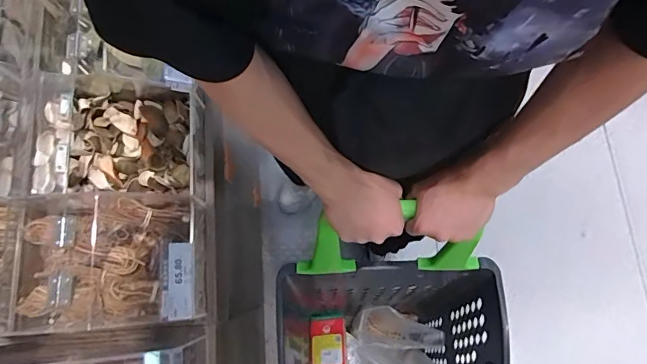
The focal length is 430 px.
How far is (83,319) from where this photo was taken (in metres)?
0.515

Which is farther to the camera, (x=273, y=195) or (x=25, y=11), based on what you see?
(x=273, y=195)

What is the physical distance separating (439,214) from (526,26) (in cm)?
29.8

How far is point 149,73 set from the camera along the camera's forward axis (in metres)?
0.632

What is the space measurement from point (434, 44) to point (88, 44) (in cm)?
51.9

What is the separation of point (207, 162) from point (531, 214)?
43.25 inches

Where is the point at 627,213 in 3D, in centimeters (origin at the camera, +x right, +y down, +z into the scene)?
(90.8, 9.5, 131.3)

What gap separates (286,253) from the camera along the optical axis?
130.2 centimetres

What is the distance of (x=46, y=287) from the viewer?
516 millimetres

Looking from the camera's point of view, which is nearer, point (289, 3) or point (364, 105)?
point (289, 3)

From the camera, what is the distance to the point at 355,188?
0.502 meters

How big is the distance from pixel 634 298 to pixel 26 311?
149.0 centimetres

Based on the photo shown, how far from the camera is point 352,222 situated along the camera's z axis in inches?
20.38

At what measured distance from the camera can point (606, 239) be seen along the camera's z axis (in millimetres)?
1310

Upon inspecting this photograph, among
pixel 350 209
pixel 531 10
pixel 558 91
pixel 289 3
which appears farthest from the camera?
pixel 350 209

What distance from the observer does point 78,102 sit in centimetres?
59.3

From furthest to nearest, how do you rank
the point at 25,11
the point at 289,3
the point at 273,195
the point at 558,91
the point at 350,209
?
the point at 273,195 → the point at 25,11 → the point at 350,209 → the point at 558,91 → the point at 289,3

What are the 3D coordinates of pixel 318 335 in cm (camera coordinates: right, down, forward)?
(-1.4, 40.7, 113.7)

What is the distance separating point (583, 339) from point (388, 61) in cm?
128.2

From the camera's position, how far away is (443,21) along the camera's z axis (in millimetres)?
289

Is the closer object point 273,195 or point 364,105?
point 364,105

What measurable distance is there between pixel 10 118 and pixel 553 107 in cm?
65.4

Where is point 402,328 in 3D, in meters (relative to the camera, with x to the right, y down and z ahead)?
(0.207, 0.385, 1.137)
